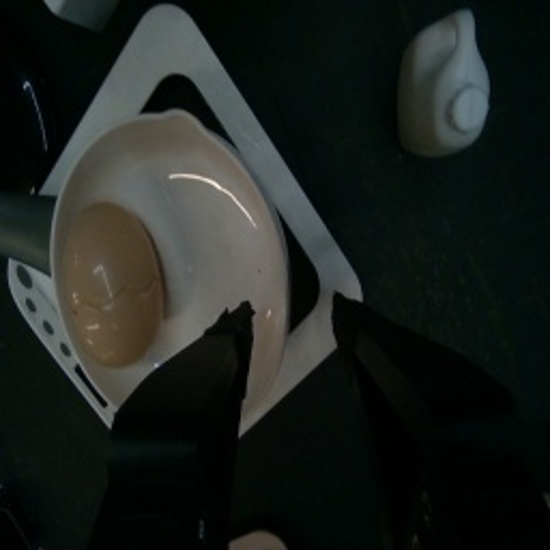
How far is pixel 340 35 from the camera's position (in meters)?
0.177

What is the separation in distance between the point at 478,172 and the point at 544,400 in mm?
107

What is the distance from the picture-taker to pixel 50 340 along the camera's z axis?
0.231 metres

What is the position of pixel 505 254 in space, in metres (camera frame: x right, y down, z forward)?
(0.126, -0.009, 0.182)

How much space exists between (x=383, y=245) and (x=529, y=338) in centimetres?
9.0

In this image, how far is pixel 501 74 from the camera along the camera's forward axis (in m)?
0.167

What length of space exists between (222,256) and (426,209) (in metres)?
0.113

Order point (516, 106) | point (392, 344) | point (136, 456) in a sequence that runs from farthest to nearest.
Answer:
1. point (516, 106)
2. point (392, 344)
3. point (136, 456)

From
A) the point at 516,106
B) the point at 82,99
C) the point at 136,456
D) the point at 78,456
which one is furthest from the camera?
the point at 78,456

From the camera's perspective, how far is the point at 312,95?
185 mm

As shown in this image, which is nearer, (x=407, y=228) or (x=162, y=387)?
(x=162, y=387)

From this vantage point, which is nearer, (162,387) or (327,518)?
(162,387)

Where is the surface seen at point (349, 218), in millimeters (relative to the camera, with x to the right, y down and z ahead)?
(43, -25, 194)

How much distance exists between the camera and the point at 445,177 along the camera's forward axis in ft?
0.593

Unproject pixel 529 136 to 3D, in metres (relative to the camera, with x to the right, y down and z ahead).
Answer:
(0.130, -0.053, 0.170)

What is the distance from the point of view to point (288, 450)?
0.752 ft

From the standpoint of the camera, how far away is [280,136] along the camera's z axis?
19.3 centimetres

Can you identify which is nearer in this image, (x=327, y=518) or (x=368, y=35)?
(x=368, y=35)

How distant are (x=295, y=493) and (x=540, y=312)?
17.2 centimetres

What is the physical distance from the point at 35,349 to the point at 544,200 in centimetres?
34.2

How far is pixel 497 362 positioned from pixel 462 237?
0.060 metres

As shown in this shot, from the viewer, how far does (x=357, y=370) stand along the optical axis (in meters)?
0.122

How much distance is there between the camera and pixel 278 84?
0.188 meters
